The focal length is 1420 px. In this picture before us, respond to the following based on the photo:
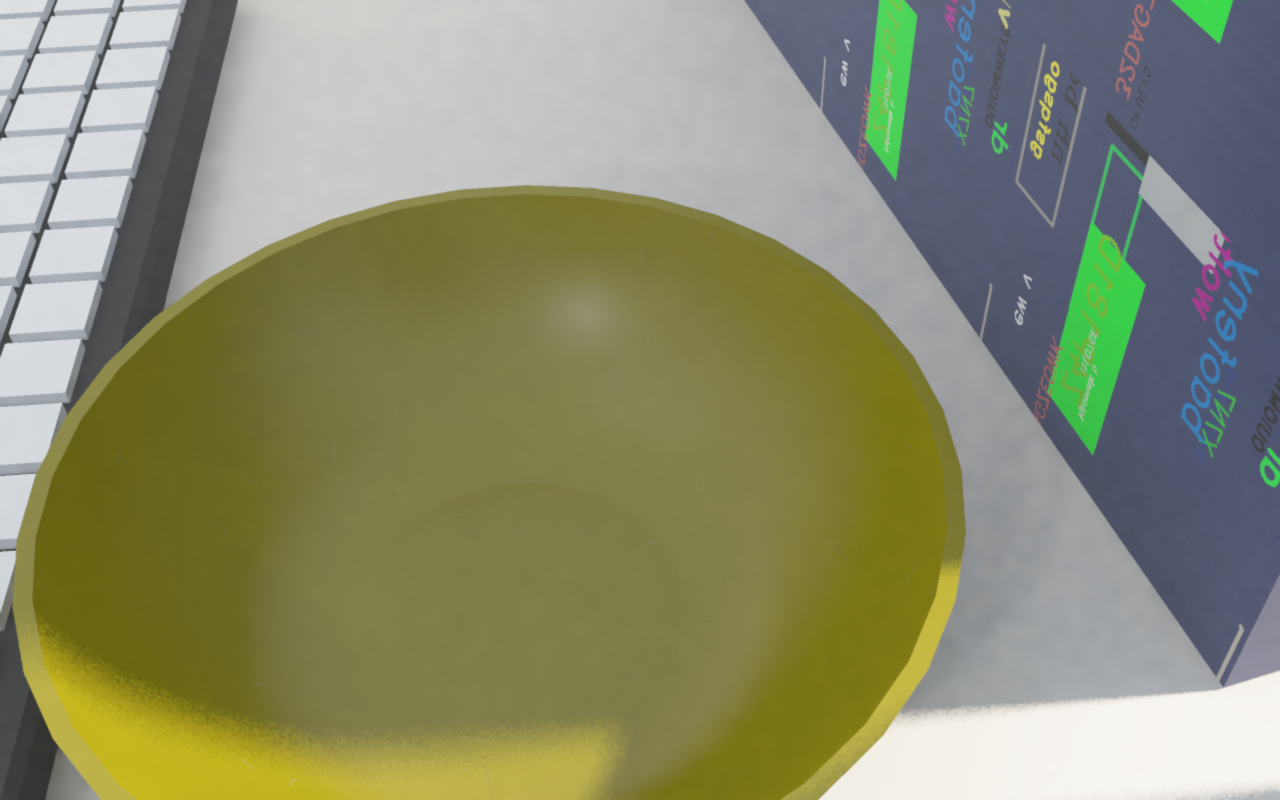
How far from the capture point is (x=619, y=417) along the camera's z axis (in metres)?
0.29

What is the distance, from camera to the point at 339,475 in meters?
0.28

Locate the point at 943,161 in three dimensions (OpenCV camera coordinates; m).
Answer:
(0.067, -0.053, 0.315)

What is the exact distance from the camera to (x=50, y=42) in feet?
1.26

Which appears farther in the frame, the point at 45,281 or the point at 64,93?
the point at 64,93

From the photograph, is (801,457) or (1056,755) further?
(801,457)

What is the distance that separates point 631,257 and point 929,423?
0.08m

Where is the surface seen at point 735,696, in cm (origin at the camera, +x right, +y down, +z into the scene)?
(1.7, 5.2, 24.9)

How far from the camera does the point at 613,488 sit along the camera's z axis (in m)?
0.29

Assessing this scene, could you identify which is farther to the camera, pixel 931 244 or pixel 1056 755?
pixel 931 244

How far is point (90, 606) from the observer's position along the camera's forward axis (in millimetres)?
236

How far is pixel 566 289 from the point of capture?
0.970 feet

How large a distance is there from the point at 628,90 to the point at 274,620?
191 mm

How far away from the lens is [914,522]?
0.788 feet

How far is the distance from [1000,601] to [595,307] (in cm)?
10.0

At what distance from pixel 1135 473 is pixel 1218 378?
0.122ft

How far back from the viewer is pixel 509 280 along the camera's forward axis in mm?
296

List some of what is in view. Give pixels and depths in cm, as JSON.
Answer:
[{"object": "bowl", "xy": [493, 518], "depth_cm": 28.2}]
